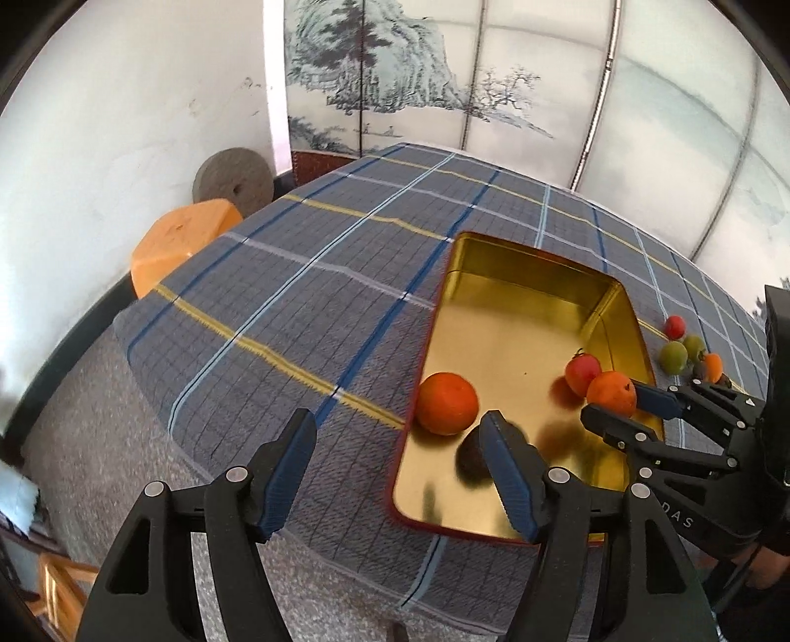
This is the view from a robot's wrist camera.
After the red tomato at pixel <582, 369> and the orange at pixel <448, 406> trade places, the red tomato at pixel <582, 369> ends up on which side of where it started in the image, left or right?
Left.
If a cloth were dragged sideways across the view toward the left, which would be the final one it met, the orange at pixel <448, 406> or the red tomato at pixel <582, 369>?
The orange.
